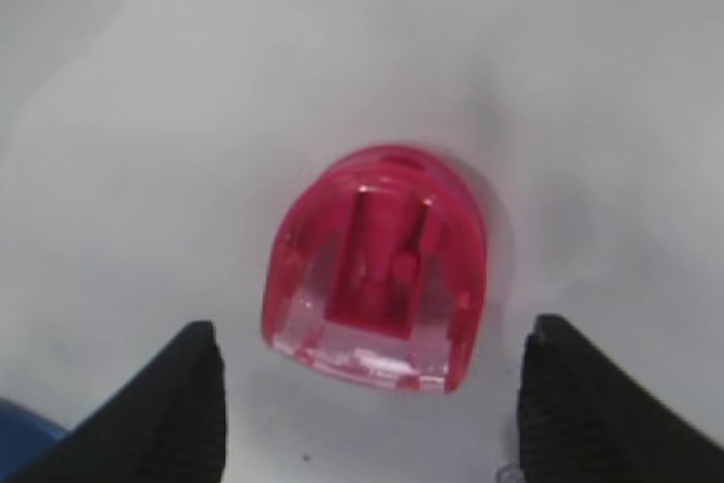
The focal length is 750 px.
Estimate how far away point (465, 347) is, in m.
0.126
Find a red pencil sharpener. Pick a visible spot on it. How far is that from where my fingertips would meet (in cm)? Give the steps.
Where the fingertips would meet: at (366, 339), depth ≈ 12.1 cm
Red pencil sharpener: at (376, 281), depth ≈ 12.5 cm
Forward = object depth - fingertip depth = 12.5 - 12.1 = 0.4 cm
Right of the fingertips ≈ 0.2 cm
Down from the fingertips ≈ -0.9 cm
Distance = sqrt(forward^2 + right^2 + down^2) = sqrt(0.4^2 + 0.2^2 + (-0.9)^2) = 1.0 cm
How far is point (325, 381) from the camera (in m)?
0.149
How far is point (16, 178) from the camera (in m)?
0.149
